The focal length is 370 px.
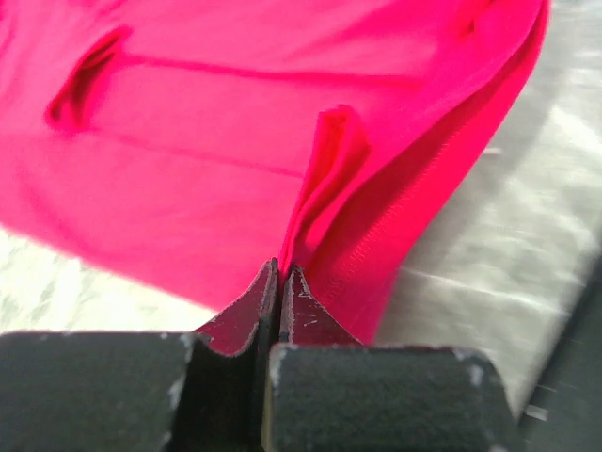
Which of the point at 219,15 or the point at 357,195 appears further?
the point at 219,15

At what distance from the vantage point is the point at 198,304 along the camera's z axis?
0.832 ft

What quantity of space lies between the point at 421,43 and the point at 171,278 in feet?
0.81

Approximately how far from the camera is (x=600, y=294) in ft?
0.64

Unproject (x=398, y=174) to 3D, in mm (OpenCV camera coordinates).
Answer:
(52, -28, 193)

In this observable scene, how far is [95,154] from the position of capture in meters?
0.32

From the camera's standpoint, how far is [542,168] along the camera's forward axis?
0.723ft

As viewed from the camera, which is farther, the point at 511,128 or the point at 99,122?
the point at 99,122

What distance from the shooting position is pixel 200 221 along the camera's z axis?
27.2cm

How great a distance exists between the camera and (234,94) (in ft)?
0.97

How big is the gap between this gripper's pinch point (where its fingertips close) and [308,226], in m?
0.03

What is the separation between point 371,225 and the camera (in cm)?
18.8

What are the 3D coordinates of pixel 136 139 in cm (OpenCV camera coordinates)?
(-13.7, -7.5, 30.9)

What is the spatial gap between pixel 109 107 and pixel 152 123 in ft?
0.16

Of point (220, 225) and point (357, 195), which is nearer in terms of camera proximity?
point (357, 195)

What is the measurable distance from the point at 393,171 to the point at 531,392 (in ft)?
0.45

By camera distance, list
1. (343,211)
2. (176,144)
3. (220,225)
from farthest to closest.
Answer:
(176,144) → (220,225) → (343,211)

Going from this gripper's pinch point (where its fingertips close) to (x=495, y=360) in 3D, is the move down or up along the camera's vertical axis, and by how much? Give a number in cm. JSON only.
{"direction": "down", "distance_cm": 5.4}

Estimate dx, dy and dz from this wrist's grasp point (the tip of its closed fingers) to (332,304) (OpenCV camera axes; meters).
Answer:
(0.022, 0.020, 0.033)

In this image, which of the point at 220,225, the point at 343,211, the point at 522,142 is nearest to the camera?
the point at 343,211

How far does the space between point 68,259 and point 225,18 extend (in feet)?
0.81

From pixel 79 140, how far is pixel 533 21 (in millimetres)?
347

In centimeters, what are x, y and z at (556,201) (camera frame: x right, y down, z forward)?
(15.0, -1.6, 21.3)

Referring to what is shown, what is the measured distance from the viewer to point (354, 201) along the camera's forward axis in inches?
7.25

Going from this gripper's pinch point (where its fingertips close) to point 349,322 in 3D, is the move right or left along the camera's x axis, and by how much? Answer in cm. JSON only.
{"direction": "right", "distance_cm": 3.1}

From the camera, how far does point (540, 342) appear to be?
0.20m

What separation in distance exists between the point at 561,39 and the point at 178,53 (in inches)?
11.67
